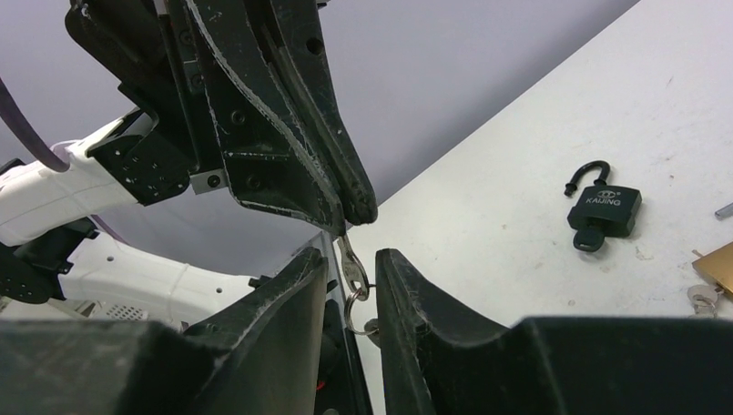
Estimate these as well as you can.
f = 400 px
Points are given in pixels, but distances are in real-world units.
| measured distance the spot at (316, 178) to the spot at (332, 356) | 42.4 cm |
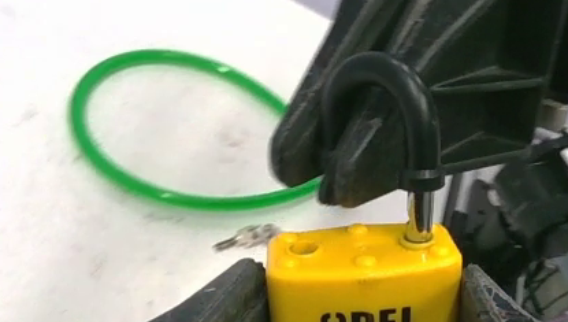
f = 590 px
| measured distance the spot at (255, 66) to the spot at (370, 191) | 52.4 cm |
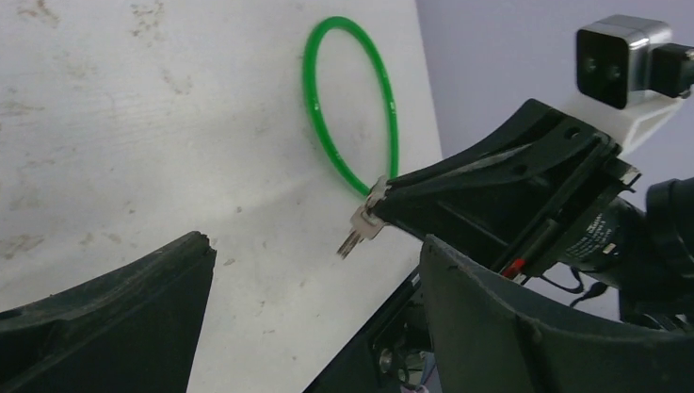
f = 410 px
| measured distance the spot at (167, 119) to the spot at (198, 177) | 4.9 cm |
